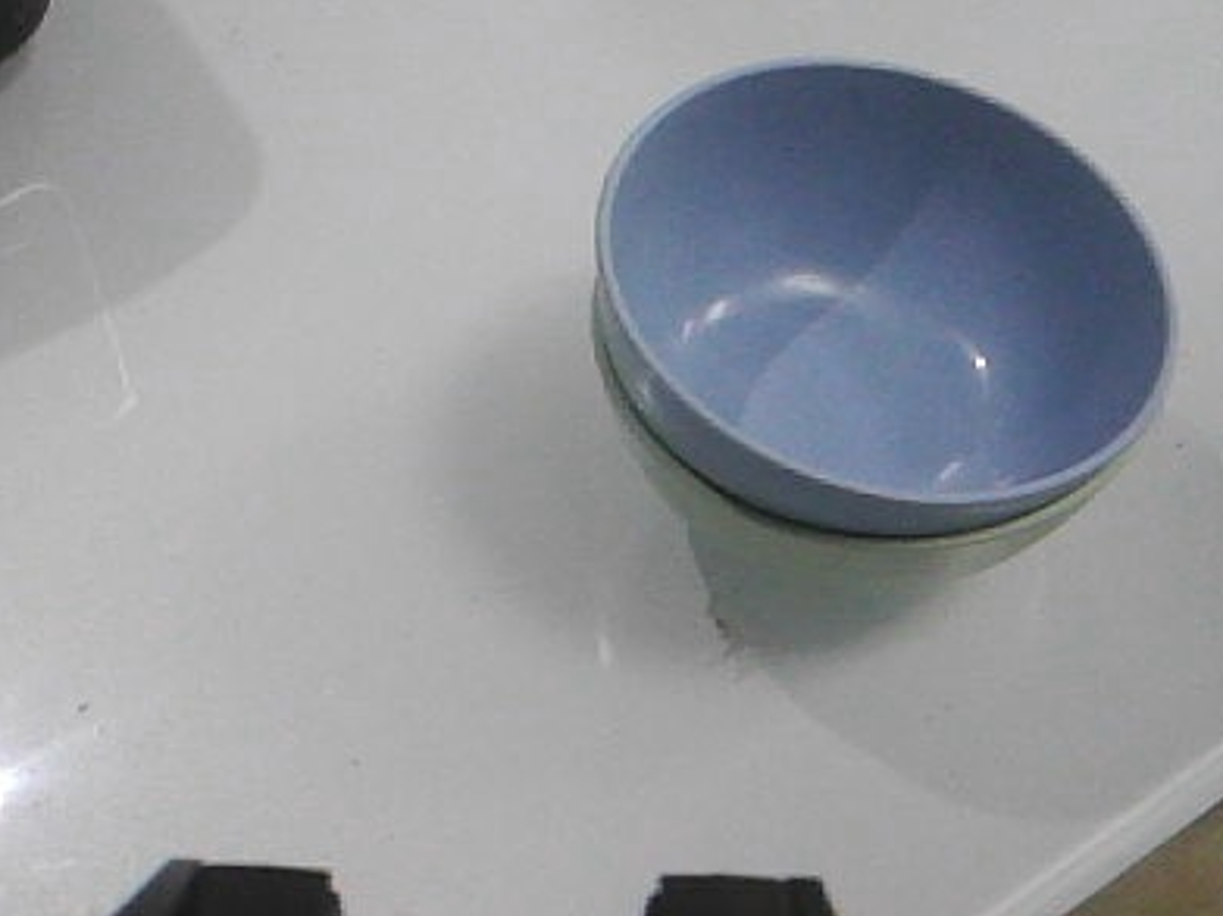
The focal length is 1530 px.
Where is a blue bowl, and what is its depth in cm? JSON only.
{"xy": [886, 304], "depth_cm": 40.8}
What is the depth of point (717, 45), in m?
0.496
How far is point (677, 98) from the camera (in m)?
0.367
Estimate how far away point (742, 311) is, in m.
0.402
